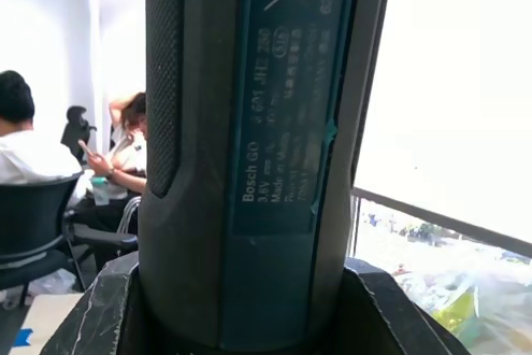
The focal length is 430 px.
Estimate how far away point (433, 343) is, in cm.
6.1
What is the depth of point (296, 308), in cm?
6.9
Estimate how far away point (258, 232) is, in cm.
6.2
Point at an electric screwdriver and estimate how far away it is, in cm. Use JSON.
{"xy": [261, 45], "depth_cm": 5.5}
